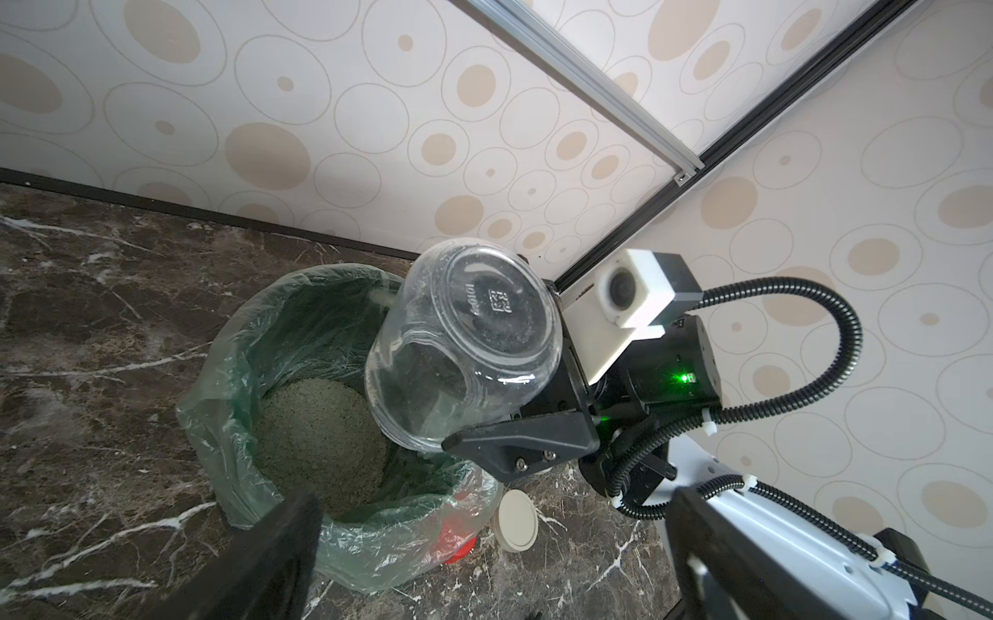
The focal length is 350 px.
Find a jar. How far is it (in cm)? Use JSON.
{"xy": [466, 331], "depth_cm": 14.4}
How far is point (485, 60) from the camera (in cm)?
48.4
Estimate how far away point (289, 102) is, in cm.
45.5
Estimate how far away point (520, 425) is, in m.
0.179
